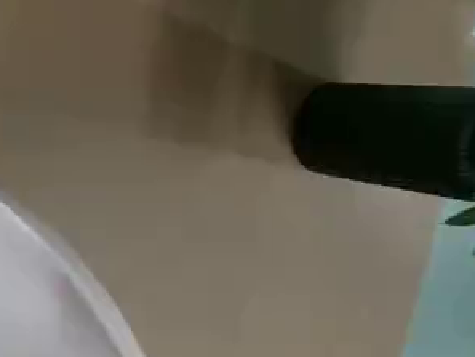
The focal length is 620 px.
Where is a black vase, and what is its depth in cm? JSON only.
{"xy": [411, 138], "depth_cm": 52.9}
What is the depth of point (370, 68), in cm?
68.0
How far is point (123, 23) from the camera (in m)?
0.486
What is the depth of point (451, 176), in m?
0.508
